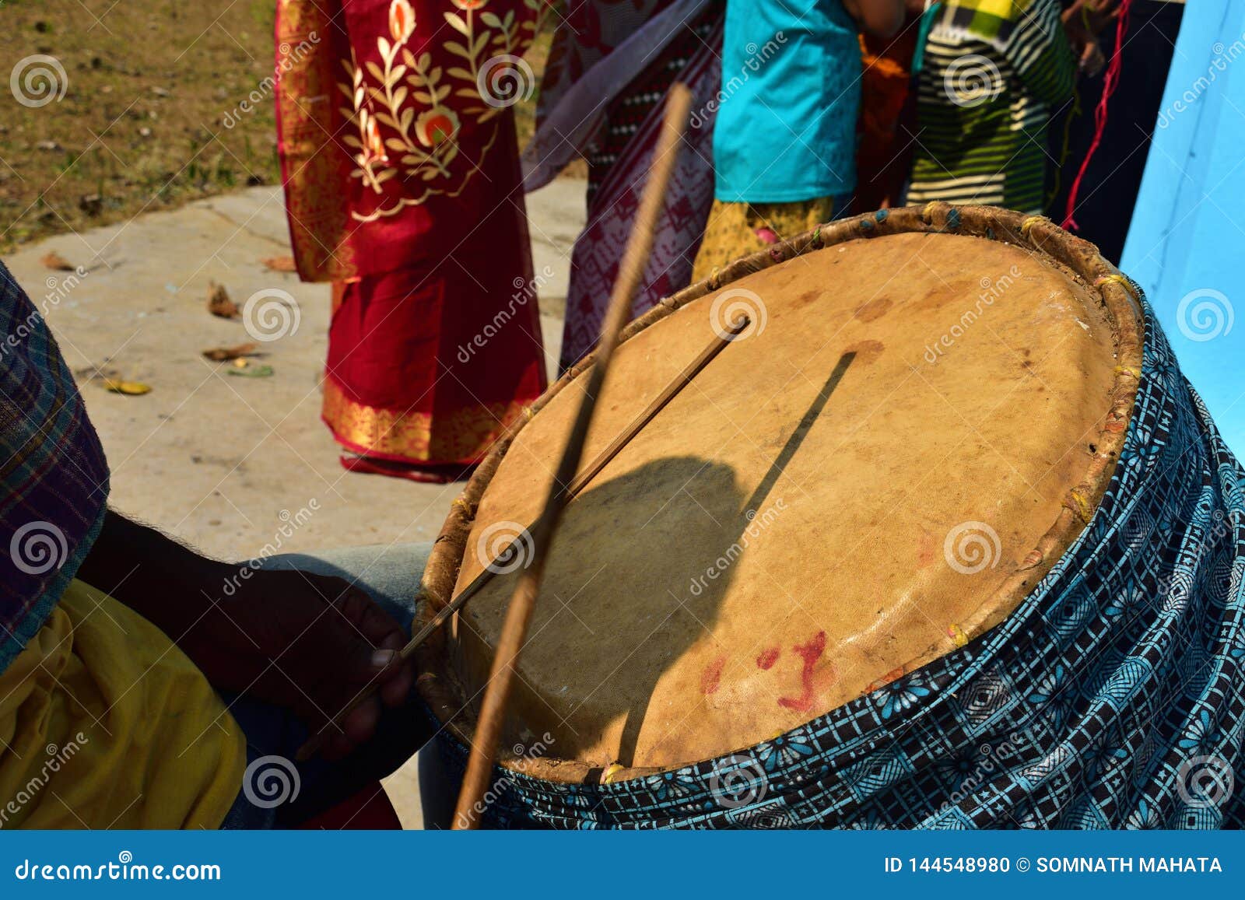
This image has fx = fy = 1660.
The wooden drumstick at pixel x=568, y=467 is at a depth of 76 cm.
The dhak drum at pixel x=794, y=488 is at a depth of 89 cm.
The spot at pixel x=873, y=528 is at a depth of 84 cm.
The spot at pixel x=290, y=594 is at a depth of 96 cm.
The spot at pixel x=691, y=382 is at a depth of 104 cm.
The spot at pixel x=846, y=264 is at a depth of 104 cm.
